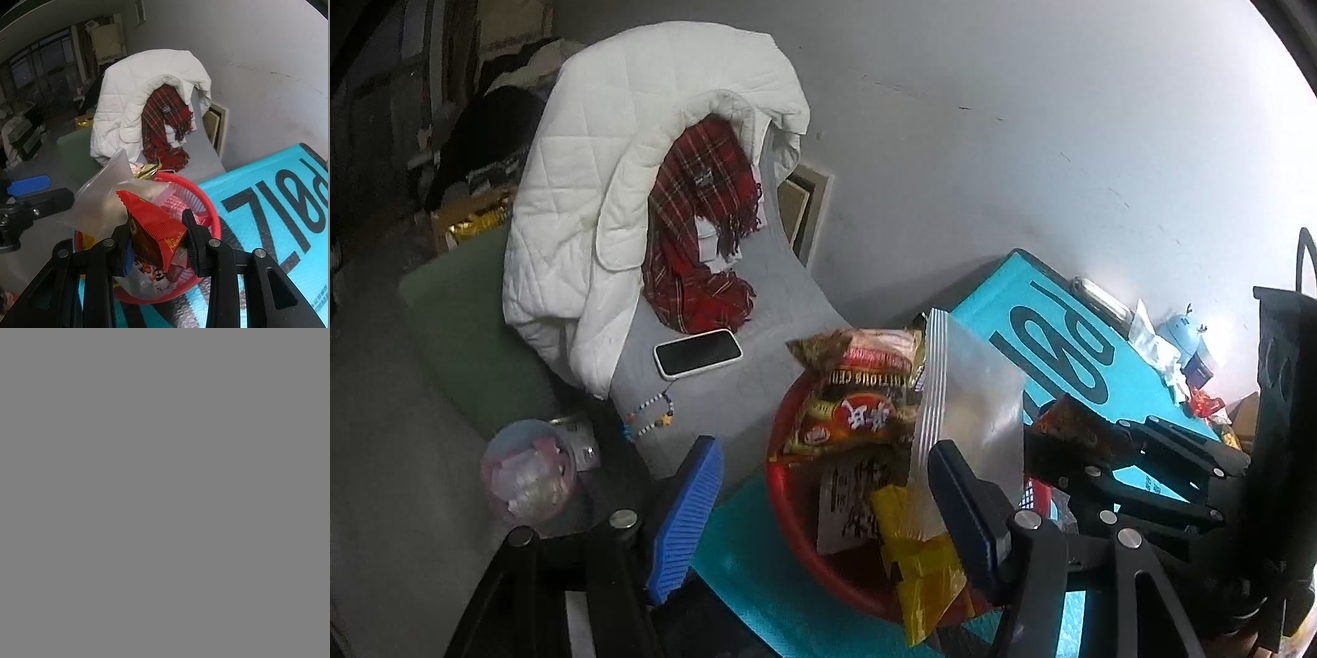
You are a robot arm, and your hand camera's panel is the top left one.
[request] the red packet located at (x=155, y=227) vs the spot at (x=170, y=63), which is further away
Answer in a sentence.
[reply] The spot at (x=170, y=63) is the farther one.
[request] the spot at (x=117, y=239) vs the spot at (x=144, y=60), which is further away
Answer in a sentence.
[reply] The spot at (x=144, y=60) is the farther one.
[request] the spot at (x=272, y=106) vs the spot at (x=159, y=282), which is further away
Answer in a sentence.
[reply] The spot at (x=272, y=106) is the farther one.
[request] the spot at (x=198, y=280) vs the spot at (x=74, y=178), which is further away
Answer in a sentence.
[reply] The spot at (x=74, y=178) is the farther one.
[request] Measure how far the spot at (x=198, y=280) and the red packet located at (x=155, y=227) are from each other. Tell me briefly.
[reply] ~93 mm
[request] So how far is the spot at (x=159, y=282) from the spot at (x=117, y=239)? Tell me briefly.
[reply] Approximately 65 mm.
